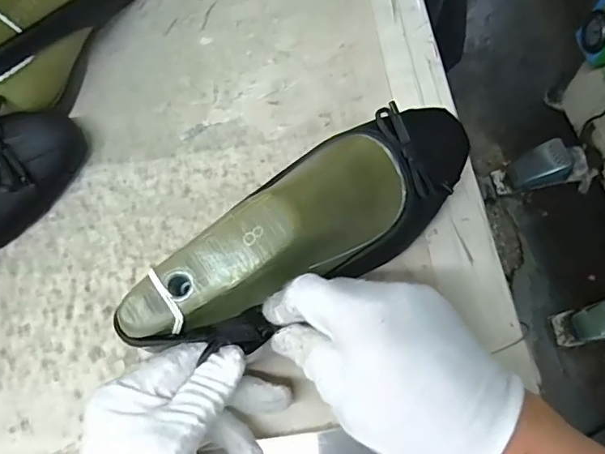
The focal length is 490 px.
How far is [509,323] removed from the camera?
0.321m

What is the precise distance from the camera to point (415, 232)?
13.22 inches

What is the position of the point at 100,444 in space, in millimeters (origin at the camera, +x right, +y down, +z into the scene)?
(-96, 104, 239)

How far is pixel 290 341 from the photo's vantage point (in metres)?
0.256

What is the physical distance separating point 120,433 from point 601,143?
1.293 m

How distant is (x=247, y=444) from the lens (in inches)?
10.91

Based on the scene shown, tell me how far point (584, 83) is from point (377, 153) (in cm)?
110.5

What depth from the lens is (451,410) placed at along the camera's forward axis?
202 mm

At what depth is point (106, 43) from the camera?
0.449 m

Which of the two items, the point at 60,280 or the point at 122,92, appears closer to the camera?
the point at 60,280

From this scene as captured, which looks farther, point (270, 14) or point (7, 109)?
point (270, 14)

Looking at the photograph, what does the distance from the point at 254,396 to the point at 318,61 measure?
0.279 m

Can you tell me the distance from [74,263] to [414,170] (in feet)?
0.816

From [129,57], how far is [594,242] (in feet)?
3.764

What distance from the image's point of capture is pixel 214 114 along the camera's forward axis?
411 millimetres

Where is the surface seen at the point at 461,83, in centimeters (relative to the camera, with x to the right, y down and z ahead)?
(47.0, -42.3, 143.2)

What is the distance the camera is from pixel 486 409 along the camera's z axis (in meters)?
0.201

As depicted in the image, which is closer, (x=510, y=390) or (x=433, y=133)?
(x=510, y=390)

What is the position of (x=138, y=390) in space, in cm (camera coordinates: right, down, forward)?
(-8.3, 8.3, 25.5)

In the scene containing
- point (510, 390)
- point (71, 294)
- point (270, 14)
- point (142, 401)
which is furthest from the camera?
point (270, 14)

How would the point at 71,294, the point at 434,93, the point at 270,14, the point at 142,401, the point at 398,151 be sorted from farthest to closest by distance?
the point at 270,14 > the point at 434,93 > the point at 71,294 > the point at 398,151 > the point at 142,401

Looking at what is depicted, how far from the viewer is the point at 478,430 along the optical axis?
198mm

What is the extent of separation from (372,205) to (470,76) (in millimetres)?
1277
